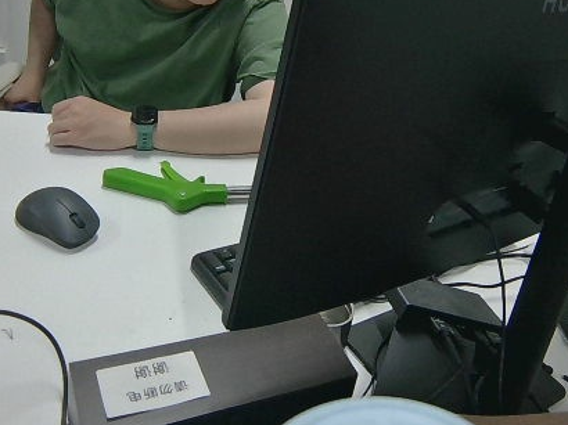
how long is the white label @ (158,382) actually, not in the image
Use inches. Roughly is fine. 3 inches
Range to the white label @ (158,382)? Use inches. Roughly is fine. 20 inches
